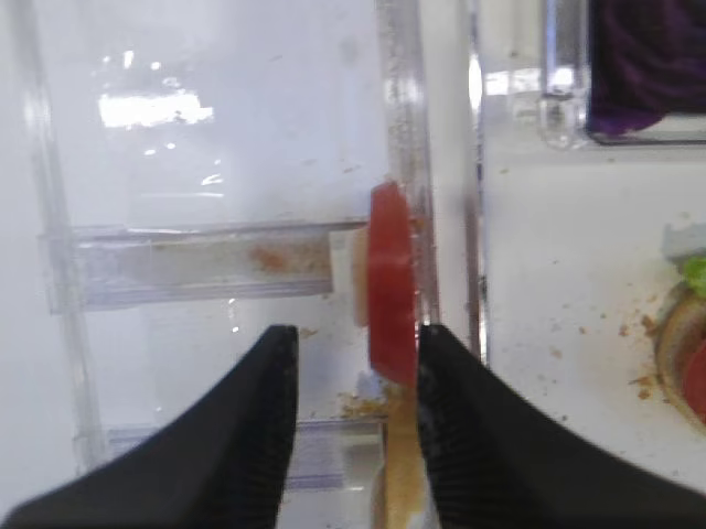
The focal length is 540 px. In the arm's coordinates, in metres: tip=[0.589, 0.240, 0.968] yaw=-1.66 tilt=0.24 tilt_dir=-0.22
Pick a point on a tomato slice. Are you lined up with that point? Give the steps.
Tomato slice: at (391, 272)
Going straight down, the gripper lands at: (348, 282)
Gap right in the picture ≈ 0.014 m
Gap up in the picture ≈ 0.008 m
Picture right, in the arm's axes = (cos(yaw), sin(yaw)) = (cos(-1.66), sin(-1.66)) = (-0.089, -0.996)
Picture up, in the arm's axes = (-sin(yaw), cos(yaw)) = (0.996, -0.089)
Move = gap right * picture right + gap up * picture up = 0.014 * (-0.089, -0.996) + 0.008 * (0.996, -0.089) = (0.007, -0.015) m
New position = tip + move = (0.589, 0.240) + (0.007, -0.015) = (0.596, 0.225) m
Length of the move = sqrt(0.007^2 + (-0.015)^2) = 0.017 m
Lined up (within 0.02 m)? 0.017 < 0.02, so yes
